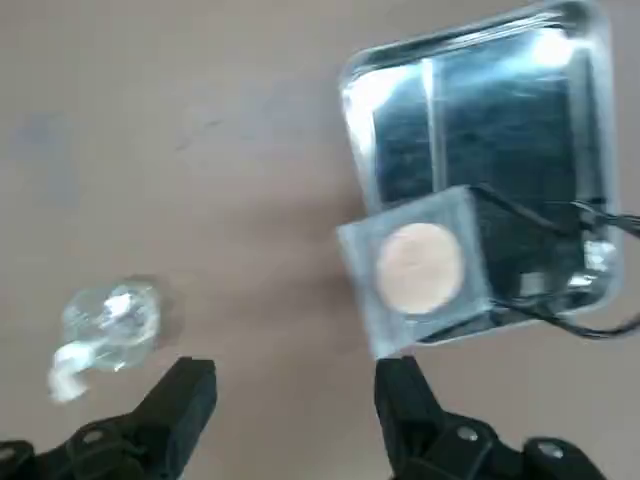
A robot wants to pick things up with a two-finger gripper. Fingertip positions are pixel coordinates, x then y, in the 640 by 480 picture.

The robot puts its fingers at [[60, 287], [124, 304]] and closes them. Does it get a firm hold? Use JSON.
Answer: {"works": false, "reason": "misses"}

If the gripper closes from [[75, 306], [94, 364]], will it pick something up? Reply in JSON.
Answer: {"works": false, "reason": "finger_hits_object"}

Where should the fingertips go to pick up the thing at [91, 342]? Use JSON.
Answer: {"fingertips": [[63, 332], [95, 384]]}

